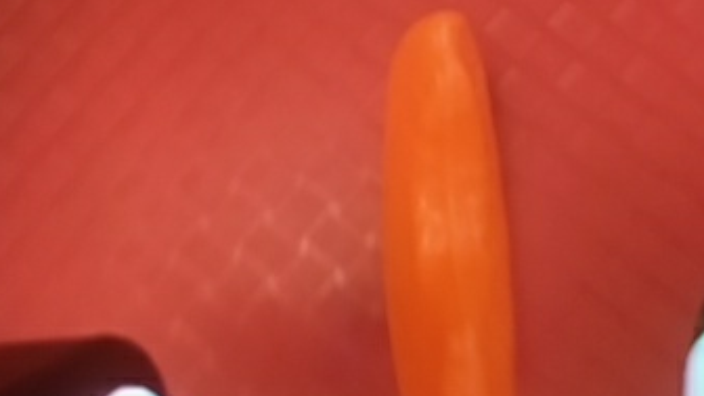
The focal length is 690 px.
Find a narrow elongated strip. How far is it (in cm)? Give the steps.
Pixel: (449, 237)
Endpoints: (384, 245), (510, 239)
Size in pixels = sqrt((510 - 384)**2 + (245 - 239)**2) = 126 px
Physical size ~ 2.0 cm
Depth = focal length * physical size / size in pixels = 690 * 2.0 / 126 = 11.0 cm
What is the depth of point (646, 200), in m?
0.126
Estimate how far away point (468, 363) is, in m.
0.097
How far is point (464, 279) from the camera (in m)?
0.101
